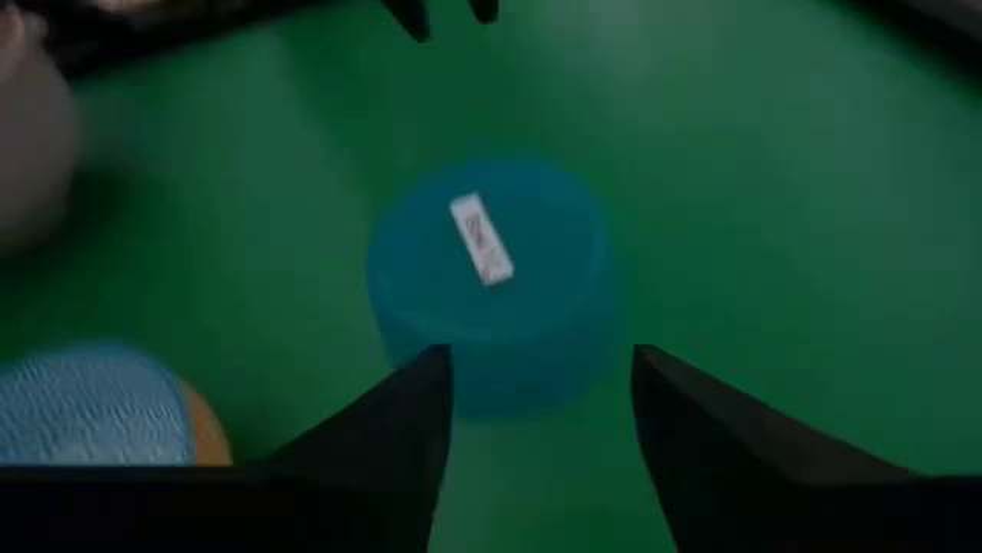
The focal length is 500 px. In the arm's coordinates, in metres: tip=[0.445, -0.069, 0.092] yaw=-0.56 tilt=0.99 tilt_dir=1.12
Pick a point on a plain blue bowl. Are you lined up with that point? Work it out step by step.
Plain blue bowl: at (530, 329)
Spot straight below the gripper: (563, 476)
Gap right in the image: about -0.006 m
Gap up in the image: about 0.038 m
Image right, in the arm's axes = (cos(yaw), sin(yaw)) = (cos(-0.56), sin(-0.56)) = (0.847, -0.531)
Image up, in the arm's axes = (-sin(yaw), cos(yaw)) = (0.531, 0.847)
Move = gap right * image right + gap up * image up = -0.006 * (0.847, -0.531) + 0.038 * (0.531, 0.847) = (0.015, 0.035) m
Goal = tip + move = (0.445, -0.069) + (0.015, 0.035) = (0.460, -0.034) m
Distance to move = sqrt(0.015^2 + 0.035^2) = 0.038 m
Lined up (within 0.02 m)? 0.038 >= 0.02, so no
